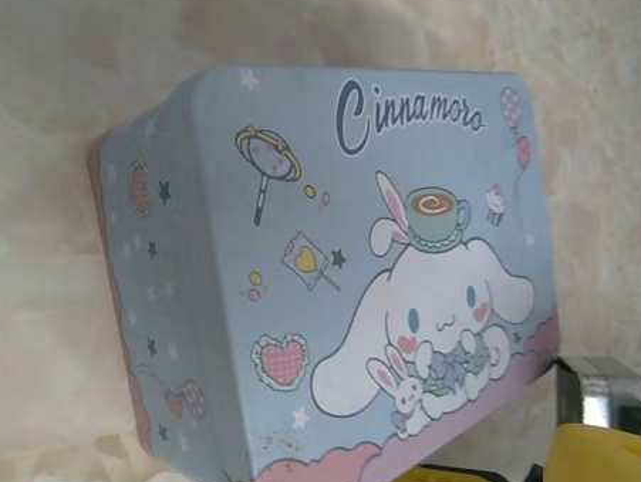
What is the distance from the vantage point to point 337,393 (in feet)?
0.528

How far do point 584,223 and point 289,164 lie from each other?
378mm

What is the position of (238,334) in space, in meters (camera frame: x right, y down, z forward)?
(-0.021, 0.024, 0.139)

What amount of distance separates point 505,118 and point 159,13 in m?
0.144

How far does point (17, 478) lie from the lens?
0.168 meters

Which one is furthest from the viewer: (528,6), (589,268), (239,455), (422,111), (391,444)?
(589,268)

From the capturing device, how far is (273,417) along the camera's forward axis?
14.5 centimetres

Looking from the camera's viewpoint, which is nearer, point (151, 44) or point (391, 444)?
point (391, 444)

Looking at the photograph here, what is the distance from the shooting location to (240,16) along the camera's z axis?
0.790 feet

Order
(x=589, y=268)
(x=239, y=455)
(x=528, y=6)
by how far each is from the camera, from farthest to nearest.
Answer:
(x=589, y=268), (x=528, y=6), (x=239, y=455)

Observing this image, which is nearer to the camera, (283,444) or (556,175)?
(283,444)

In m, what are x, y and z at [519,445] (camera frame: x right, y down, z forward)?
(0.129, 0.134, 0.377)

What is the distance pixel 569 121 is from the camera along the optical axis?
456 mm

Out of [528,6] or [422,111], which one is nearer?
[422,111]

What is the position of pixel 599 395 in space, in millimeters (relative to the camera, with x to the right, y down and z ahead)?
(102, 57, 215)

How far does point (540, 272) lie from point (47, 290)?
19.5cm

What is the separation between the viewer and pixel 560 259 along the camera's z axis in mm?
431

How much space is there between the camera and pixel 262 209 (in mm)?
147

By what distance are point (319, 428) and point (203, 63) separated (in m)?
0.151

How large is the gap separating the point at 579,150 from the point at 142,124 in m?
0.400

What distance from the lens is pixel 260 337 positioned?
0.144 m

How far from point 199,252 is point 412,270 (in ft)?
0.249

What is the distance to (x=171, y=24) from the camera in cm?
21.7
